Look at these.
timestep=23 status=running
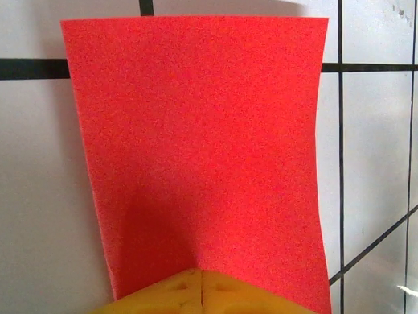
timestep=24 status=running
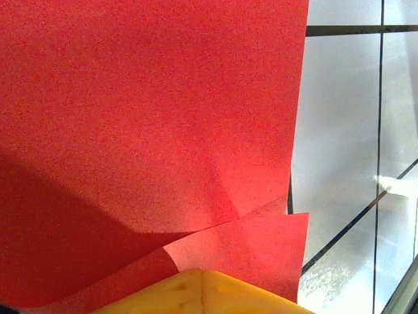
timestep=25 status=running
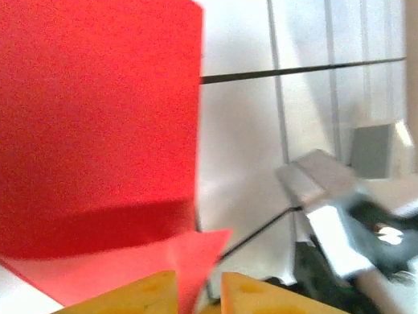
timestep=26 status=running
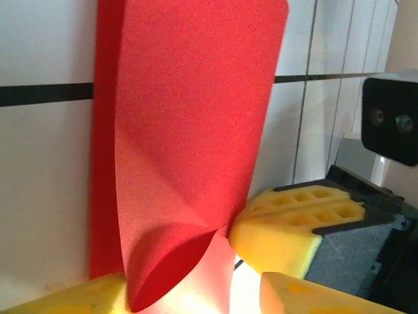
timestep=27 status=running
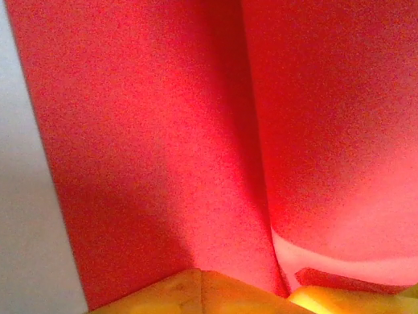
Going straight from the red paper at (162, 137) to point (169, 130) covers 2 millimeters.
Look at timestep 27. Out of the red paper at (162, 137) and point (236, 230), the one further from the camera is point (236, 230).
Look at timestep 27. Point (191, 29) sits 68 millimeters from the camera.
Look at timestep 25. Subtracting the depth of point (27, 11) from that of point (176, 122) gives 51 millimeters.
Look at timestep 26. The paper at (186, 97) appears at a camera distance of 106 millimeters.
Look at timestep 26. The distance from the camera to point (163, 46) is 93 millimeters.
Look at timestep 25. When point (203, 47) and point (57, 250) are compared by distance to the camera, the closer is point (57, 250).
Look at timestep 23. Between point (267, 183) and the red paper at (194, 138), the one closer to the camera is the red paper at (194, 138).
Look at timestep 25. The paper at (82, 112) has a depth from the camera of 119 millimeters.
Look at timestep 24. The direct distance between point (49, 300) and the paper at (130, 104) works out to 46 millimeters.
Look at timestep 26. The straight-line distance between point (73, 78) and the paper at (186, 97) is 40 millimeters.
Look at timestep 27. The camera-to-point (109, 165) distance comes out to 60 millimeters.
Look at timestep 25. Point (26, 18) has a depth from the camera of 105 millimeters.
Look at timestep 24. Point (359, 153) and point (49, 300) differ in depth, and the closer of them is point (49, 300).
